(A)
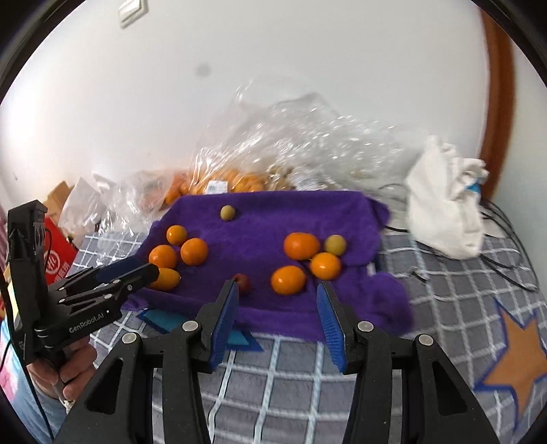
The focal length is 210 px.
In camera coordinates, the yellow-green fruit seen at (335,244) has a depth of 9.7 inches.
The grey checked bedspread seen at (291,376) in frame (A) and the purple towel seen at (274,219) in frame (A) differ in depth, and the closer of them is the grey checked bedspread.
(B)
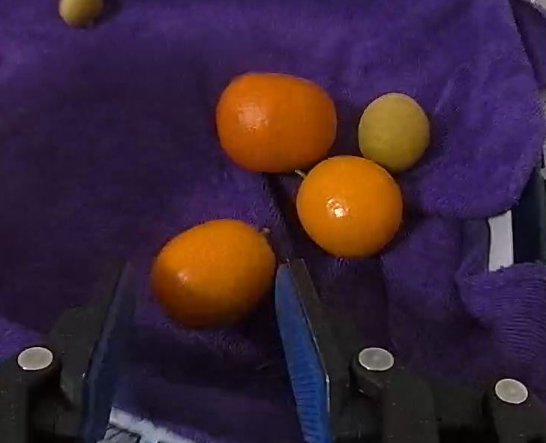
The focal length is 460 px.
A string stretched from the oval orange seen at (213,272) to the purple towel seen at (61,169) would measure 4.0 inches.
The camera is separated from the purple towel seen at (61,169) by 7.0 inches.
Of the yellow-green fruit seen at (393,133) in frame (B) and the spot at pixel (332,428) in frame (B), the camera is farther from the yellow-green fruit seen at (393,133) in frame (B).
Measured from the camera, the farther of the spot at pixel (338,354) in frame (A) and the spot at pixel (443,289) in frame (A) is the spot at pixel (443,289) in frame (A).
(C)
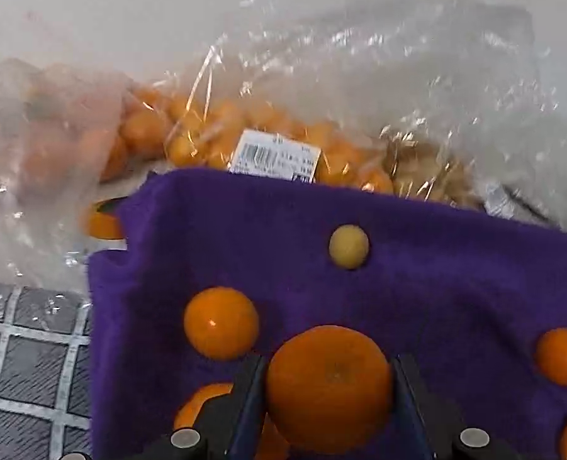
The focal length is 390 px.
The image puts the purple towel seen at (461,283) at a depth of 9.2 inches.
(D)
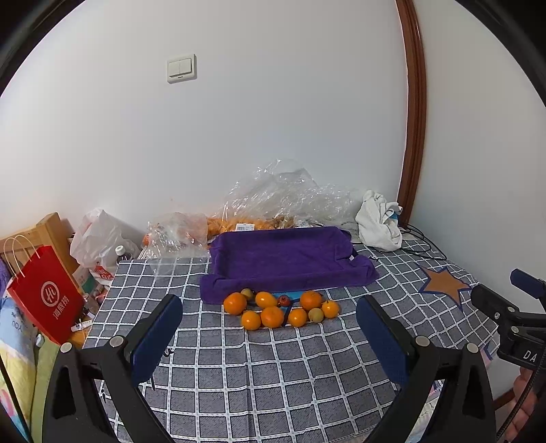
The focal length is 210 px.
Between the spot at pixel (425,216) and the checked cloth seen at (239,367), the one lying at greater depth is the spot at pixel (425,216).
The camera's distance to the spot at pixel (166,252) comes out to 19.5 inches.
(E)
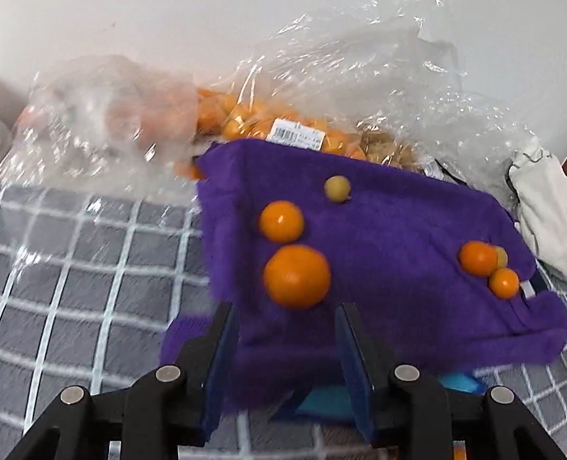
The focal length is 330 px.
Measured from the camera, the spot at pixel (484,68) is 14.9 inches away.
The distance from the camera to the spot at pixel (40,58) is 12.2 inches.
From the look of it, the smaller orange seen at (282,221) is 9.4 inches from the camera.
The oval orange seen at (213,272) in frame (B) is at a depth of 4.5 inches.
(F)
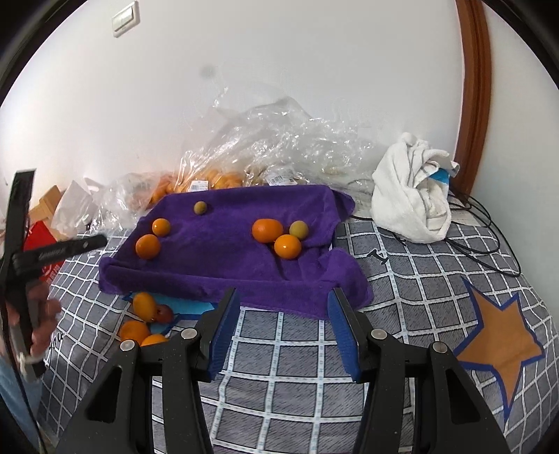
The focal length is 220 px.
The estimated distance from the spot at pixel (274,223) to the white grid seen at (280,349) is 6.2 inches.
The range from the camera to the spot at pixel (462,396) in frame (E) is 2.7 inches.
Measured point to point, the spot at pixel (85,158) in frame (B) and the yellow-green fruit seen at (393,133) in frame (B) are 4.8 inches apart.
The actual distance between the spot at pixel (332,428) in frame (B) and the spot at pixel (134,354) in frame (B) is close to 3.3 inches.
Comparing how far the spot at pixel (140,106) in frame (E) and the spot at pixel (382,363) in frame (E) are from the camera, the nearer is the spot at pixel (382,363) in frame (E).
